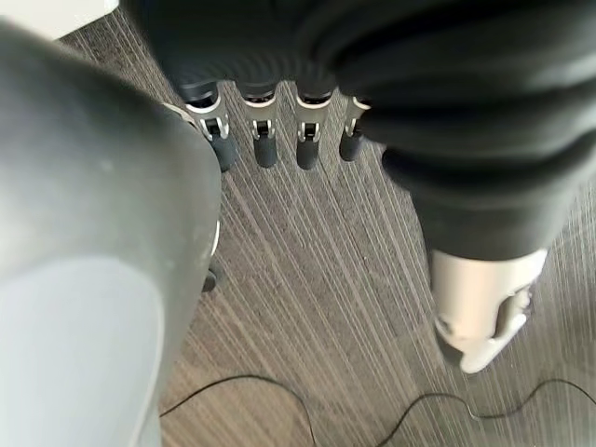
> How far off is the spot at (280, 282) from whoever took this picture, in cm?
70.3 centimetres
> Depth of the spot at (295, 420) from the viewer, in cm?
83.0 centimetres
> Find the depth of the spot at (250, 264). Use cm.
67.0 centimetres
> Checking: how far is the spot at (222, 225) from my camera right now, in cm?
63.1 centimetres
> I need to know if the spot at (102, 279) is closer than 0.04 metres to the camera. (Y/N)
N
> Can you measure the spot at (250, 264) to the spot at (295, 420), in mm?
492 millimetres
